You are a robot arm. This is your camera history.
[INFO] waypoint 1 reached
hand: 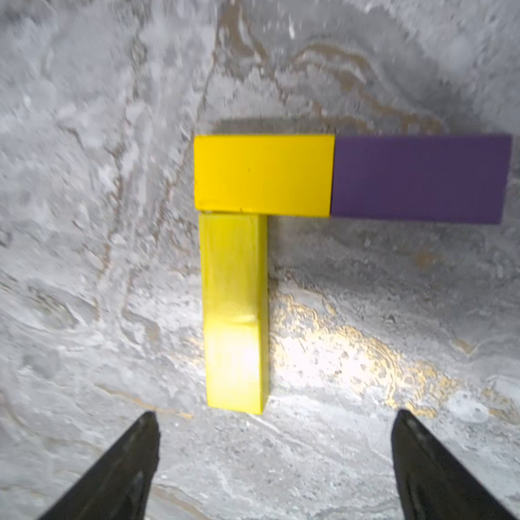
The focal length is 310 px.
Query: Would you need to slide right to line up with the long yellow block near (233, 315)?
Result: No
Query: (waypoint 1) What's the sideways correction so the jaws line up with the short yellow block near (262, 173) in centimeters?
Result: 0.8 to the left
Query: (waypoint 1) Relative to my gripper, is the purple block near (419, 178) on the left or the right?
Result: right
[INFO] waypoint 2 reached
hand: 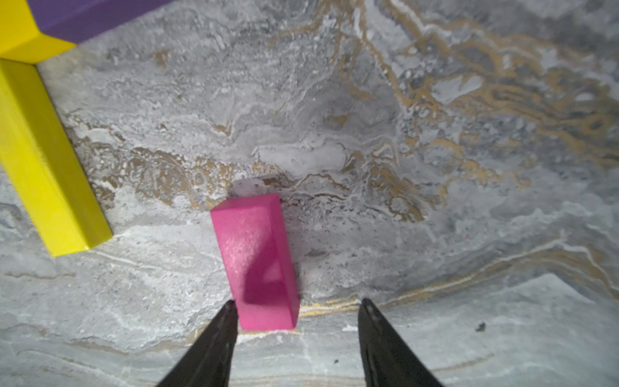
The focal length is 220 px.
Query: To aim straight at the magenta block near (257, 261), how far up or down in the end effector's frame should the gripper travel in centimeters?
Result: 1.8 up
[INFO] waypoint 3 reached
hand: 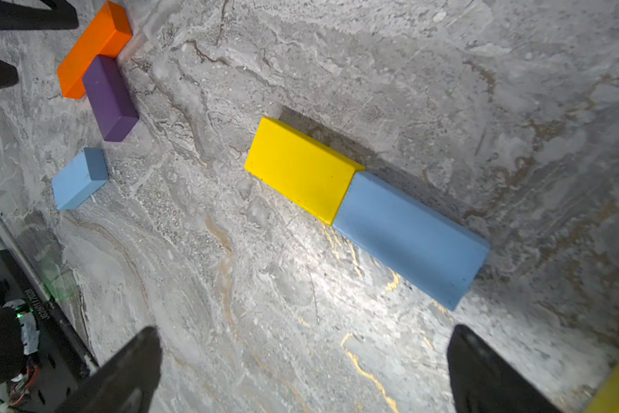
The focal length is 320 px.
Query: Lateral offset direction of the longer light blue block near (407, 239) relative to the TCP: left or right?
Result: right
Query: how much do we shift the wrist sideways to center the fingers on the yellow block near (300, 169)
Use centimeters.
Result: 0.5 to the left
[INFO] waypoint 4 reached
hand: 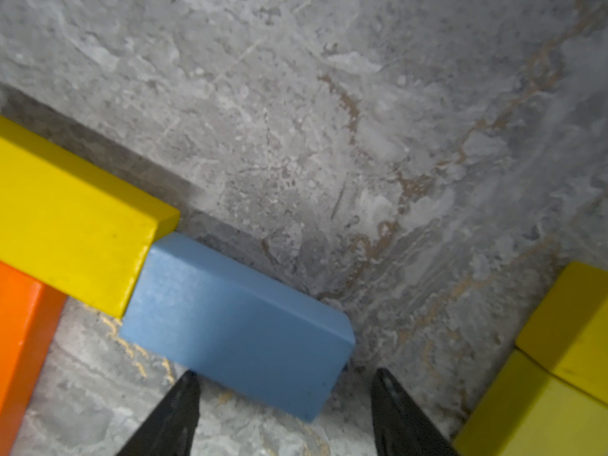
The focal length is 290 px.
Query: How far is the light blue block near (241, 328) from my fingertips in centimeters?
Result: 3.2
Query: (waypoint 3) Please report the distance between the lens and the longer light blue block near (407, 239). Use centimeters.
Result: 13.3
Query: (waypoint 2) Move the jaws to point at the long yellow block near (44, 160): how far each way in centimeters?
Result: 12.8 to the left / 5.2 up
